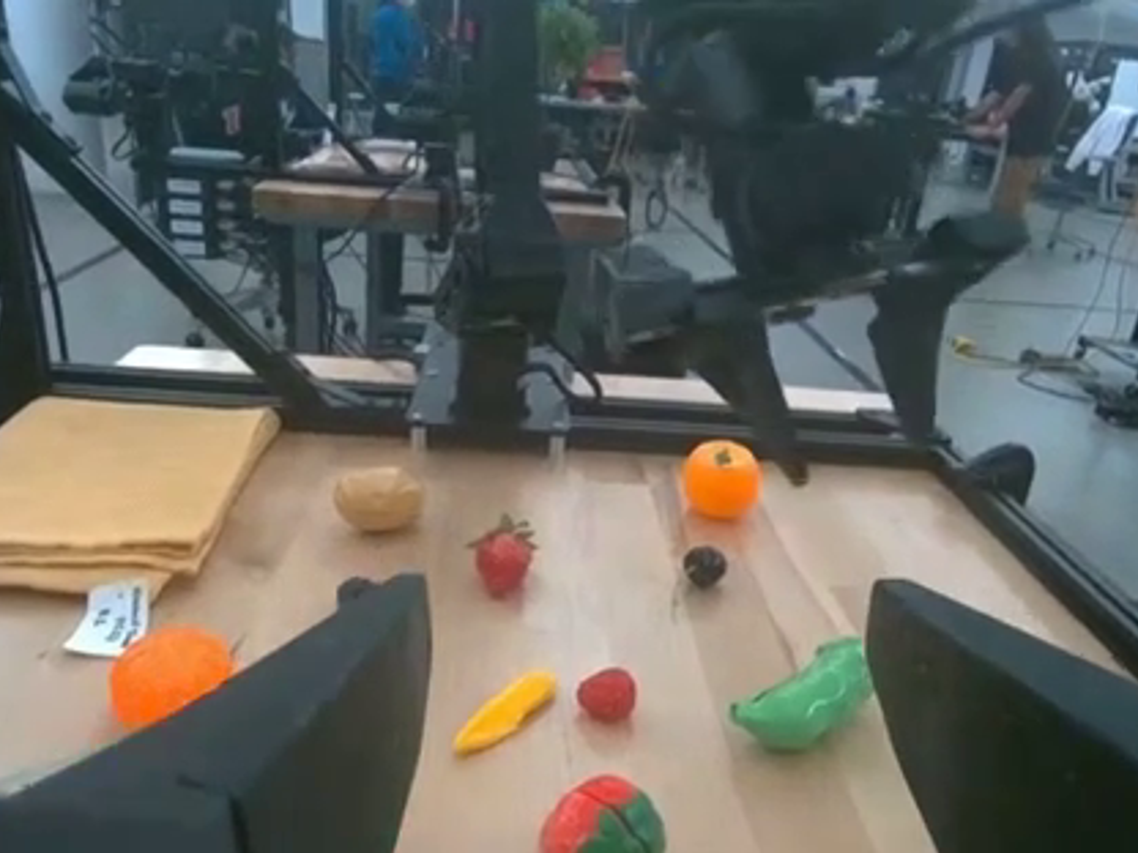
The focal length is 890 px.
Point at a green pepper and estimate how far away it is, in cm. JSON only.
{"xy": [813, 701], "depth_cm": 40.1}
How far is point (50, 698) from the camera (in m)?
0.397
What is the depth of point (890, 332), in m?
0.398
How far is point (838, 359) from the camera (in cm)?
379.8
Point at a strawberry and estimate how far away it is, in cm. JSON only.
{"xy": [504, 548], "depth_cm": 50.3}
